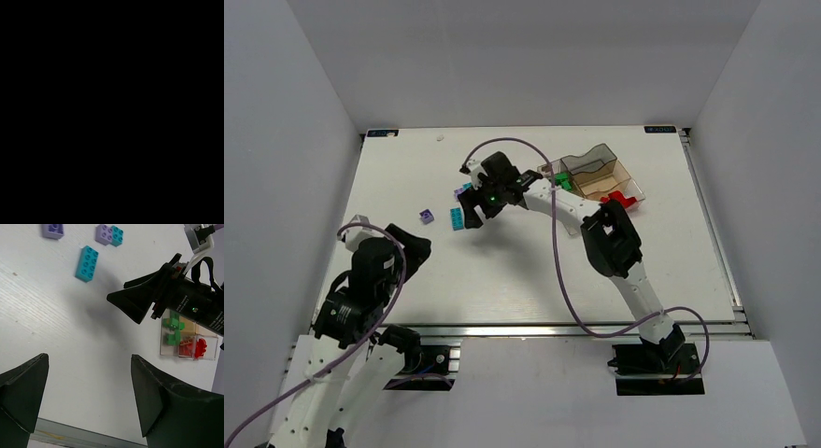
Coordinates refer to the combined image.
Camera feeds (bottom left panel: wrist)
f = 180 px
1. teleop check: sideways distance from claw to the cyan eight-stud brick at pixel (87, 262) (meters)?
left: 0.013 m
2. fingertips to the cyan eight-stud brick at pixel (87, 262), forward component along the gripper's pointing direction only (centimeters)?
26.6 cm
